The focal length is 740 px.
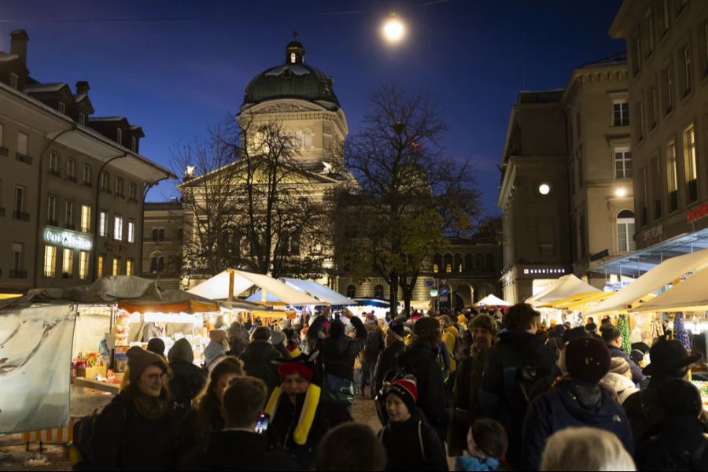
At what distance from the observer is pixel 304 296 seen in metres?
17.7

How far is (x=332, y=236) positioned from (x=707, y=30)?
60.8 ft

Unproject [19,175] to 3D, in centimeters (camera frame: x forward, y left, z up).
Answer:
(3609, 1639, 298)

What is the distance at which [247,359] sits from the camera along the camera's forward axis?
703 cm

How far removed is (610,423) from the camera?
4.01m

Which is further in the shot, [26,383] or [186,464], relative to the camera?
[26,383]

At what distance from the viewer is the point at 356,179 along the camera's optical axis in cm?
3522

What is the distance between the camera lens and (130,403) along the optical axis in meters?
4.46

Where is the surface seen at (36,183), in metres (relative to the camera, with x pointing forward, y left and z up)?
(37.56, 16.17, 2.67)

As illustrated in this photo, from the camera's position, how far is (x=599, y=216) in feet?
142

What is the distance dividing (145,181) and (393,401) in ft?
159

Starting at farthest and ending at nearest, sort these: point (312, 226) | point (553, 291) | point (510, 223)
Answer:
point (510, 223) → point (312, 226) → point (553, 291)

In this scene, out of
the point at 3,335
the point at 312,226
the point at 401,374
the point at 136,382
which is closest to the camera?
the point at 136,382

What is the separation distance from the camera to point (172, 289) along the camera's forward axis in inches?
501

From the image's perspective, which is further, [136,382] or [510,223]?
[510,223]

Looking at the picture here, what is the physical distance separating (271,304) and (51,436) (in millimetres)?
7723

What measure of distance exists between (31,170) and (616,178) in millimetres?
32227

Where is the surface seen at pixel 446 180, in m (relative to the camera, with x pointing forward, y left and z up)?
(33.94, -4.25, 2.55)

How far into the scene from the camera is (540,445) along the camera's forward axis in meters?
4.04

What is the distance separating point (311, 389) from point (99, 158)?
138ft

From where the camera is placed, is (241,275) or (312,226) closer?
(241,275)

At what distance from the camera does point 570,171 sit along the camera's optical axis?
167ft

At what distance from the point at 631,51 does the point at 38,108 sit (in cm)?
2645
